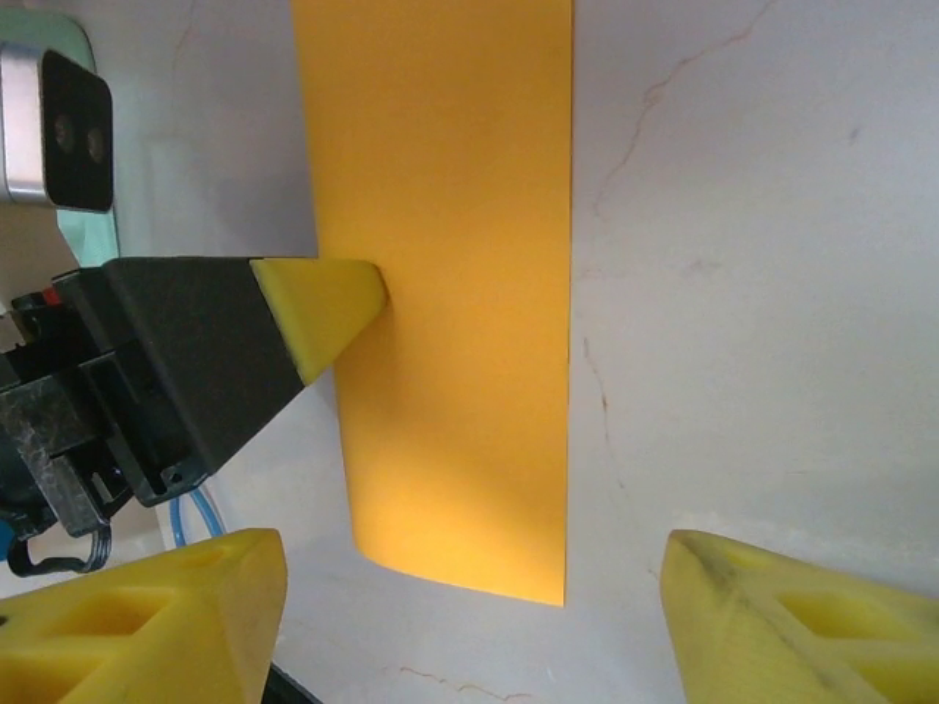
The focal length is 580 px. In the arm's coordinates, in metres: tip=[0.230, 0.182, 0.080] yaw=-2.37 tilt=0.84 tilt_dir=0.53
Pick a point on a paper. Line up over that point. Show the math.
Paper: pixel (437, 101)
Spot straight below the gripper: (686, 438)
Offset right in the image ≈ -0.091 m
Offset up in the image ≈ 0.083 m
Image right, in the arm's axes = (cos(yaw), sin(yaw)) = (cos(-2.37), sin(-2.37)) = (-0.717, -0.697)
Image up, in the arm's axes = (-sin(yaw), cos(yaw)) = (0.697, -0.717)
Move = offset right * image right + offset up * image up = -0.091 * (-0.717, -0.697) + 0.083 * (0.697, -0.717) = (0.123, 0.004) m
Target = tip + move = (0.230, 0.182) + (0.123, 0.004) = (0.353, 0.186) m
Length of the move = sqrt(0.123^2 + 0.004^2) = 0.123 m
Already lined up (within 0.02 m)? 0.123 >= 0.02, so no
